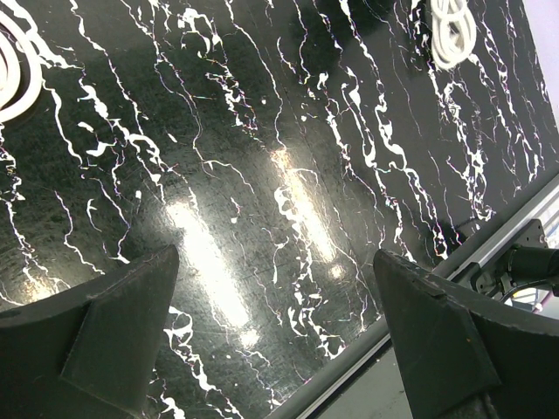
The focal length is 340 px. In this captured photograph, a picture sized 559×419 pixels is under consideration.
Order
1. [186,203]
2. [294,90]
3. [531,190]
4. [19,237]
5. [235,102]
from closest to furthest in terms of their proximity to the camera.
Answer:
[19,237] < [186,203] < [235,102] < [294,90] < [531,190]

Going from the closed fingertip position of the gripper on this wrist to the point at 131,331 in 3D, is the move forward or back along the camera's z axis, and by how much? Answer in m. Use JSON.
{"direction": "back", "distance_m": 0.047}

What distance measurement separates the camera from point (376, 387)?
410 mm

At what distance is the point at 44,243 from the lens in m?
0.263

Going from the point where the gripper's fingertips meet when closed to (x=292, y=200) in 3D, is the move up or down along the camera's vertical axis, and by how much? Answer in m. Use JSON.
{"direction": "up", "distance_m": 0.032}

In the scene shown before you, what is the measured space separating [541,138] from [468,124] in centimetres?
20.0

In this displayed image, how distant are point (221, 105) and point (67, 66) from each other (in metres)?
0.129

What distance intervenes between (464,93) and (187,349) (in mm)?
502

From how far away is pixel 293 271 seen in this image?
364 millimetres

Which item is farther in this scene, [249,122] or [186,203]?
[249,122]

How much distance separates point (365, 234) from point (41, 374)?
0.375 metres

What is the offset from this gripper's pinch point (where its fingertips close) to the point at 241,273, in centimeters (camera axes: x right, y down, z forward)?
(-3.7, 4.1, 18.8)

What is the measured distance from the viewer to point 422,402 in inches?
3.93

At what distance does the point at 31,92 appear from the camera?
254 mm

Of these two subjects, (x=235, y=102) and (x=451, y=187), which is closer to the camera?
(x=235, y=102)

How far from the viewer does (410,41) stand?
1.469 ft

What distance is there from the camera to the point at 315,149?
378 millimetres

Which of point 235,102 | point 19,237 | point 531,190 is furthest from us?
point 531,190

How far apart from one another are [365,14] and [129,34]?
0.279 metres

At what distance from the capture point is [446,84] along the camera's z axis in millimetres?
481

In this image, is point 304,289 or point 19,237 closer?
point 19,237

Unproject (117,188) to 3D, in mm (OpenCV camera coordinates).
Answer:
(-138, -20, 287)

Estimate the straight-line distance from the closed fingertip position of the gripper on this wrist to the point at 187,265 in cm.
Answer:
18.6

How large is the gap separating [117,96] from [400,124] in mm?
330

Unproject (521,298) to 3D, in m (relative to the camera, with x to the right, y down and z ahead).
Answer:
(0.401, 0.142, 0.560)

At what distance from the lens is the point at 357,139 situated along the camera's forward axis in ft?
1.329

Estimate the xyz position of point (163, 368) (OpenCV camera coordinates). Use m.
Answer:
(-0.105, 0.140, 0.302)
